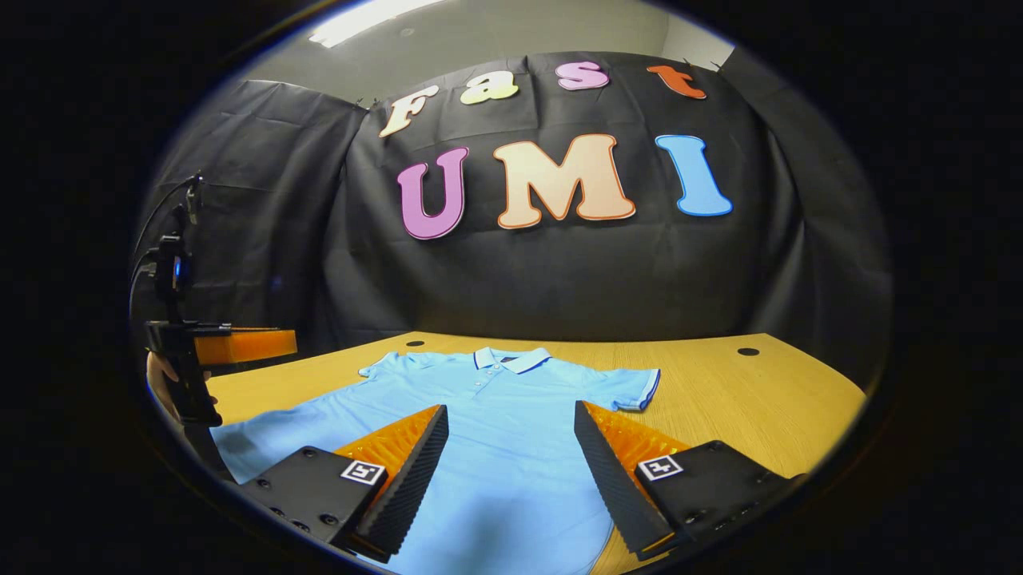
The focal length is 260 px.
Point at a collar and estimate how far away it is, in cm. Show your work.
Pixel: (527, 360)
Edge pixels: (474, 359), (544, 360)
Size in pixels = √((544 - 474)² + (360 - 359)²) = 70 px
Actual size ≈ 13.8 cm
Depth = focal length × actual size / size in pixels = 260 × 13.8 / 70 = 51.3 cm
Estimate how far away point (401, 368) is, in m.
0.465
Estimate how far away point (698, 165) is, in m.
0.488
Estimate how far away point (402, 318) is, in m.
0.813
